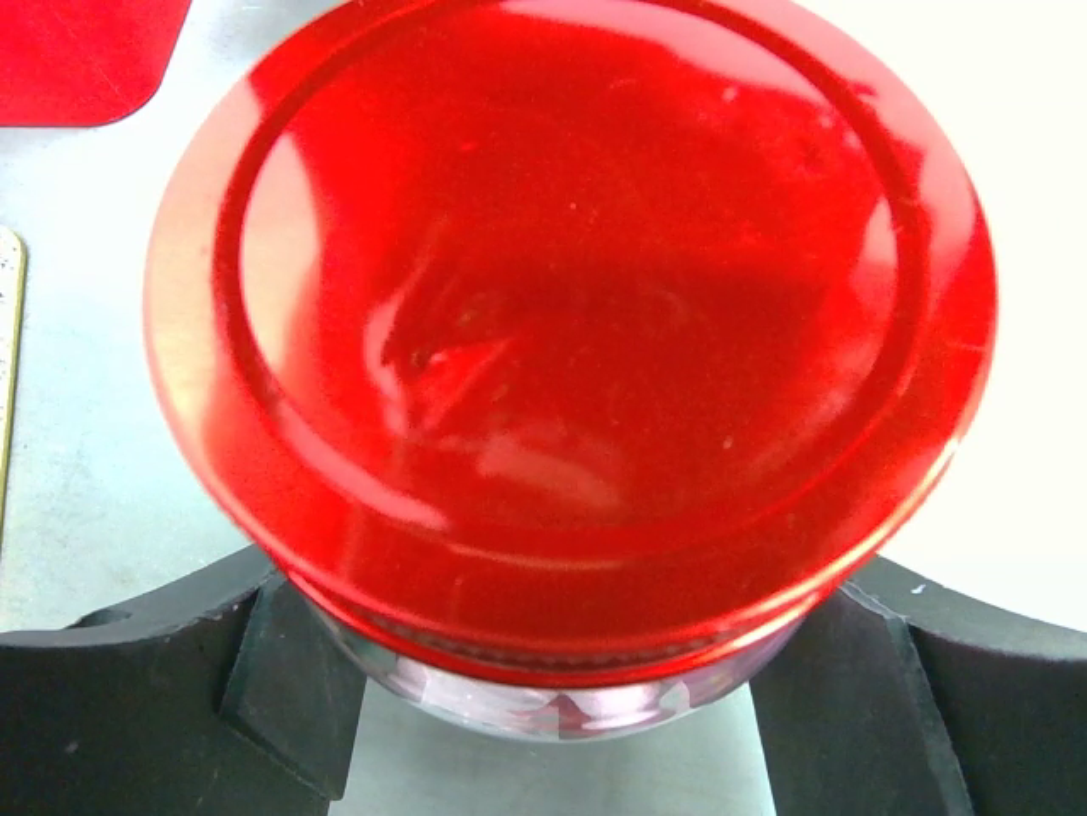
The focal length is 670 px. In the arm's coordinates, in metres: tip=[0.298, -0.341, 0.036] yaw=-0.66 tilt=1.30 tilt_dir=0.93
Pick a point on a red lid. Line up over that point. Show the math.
Red lid: at (571, 318)
Going straight down, the gripper lands at: (556, 494)
Error right in the picture: about 0.008 m
Error up in the picture: about -0.017 m (as if seen from straight overhead; perspective puts the point's pixel above the landing spot)
Picture right, in the arm's axes = (cos(yaw), sin(yaw)) = (cos(-0.66), sin(-0.66)) = (0.790, -0.613)
Picture up, in the arm's axes = (-sin(yaw), cos(yaw)) = (0.613, 0.790)
Move = error right * picture right + error up * picture up = 0.008 * (0.790, -0.613) + (-0.017) * (0.613, 0.790) = (-0.004, -0.018) m
New position = tip + move = (0.298, -0.341) + (-0.004, -0.018) = (0.294, -0.359) m
Distance to move = sqrt((-0.004)^2 + (-0.018)^2) = 0.018 m
Already lined up (within 0.02 m)? 0.018 < 0.02, so yes
